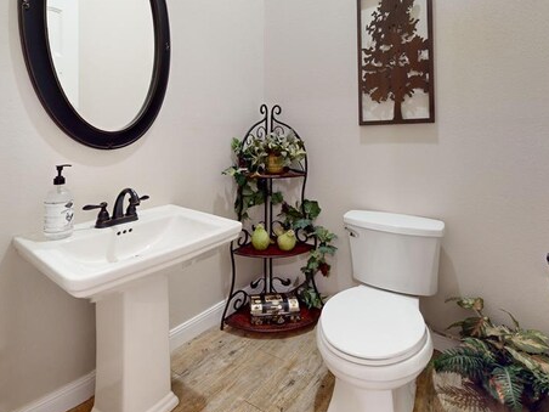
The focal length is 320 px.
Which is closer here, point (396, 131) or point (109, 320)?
point (109, 320)

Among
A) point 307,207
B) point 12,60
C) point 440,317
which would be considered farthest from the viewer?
point 307,207

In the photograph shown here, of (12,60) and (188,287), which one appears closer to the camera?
(12,60)

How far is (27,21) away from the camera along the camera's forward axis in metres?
1.10

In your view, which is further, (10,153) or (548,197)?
(548,197)

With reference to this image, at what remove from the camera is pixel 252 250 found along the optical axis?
6.33 feet

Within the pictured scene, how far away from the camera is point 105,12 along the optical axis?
133 cm

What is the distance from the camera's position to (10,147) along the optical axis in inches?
43.1

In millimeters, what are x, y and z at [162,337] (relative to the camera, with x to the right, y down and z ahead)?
(-454, 530, 1279)

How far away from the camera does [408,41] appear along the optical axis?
167cm

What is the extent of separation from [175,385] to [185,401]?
112 mm

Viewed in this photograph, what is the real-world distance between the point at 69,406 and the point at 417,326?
1443mm

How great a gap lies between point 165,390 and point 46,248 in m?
0.74

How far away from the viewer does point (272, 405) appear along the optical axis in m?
1.36

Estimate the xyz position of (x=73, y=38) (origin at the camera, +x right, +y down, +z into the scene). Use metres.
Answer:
(-0.78, -0.65, 1.24)

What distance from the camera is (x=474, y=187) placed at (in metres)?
1.57

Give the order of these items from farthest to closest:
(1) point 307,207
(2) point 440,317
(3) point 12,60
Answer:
(1) point 307,207 > (2) point 440,317 > (3) point 12,60

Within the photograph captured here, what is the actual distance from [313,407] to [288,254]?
2.59ft

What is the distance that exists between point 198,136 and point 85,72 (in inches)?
24.4

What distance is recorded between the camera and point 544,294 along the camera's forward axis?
1436mm

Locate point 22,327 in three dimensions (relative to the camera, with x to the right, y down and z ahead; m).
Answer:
(-0.93, 0.45, 1.16)

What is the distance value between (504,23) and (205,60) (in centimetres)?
146

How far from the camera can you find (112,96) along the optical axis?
1.38 meters
